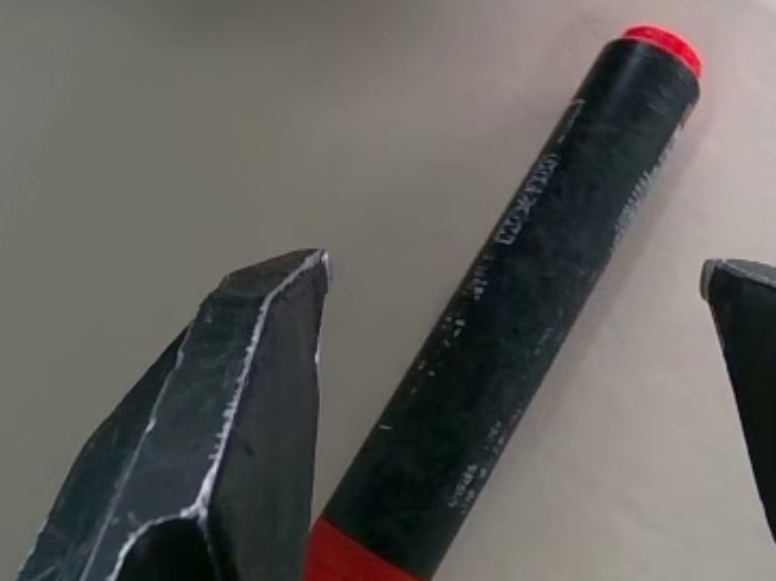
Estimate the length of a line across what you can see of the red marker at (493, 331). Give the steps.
Real span ≈ 1.8 cm
Opposite edges: (447, 306), (550, 363)
Span in the image = √((550 - 447)² + (363 - 306)²) = 118 px
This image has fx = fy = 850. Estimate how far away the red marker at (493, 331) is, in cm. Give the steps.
Distance = focal length · real span / span in the image = 850 · 1.8 / 118 = 13.0 cm
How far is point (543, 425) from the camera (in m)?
0.13
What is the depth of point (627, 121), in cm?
13.6
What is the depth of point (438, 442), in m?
0.12
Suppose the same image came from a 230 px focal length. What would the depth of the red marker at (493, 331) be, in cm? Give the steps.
Distance = focal length · real span / span in the image = 230 · 1.8 / 118 = 3.5 cm
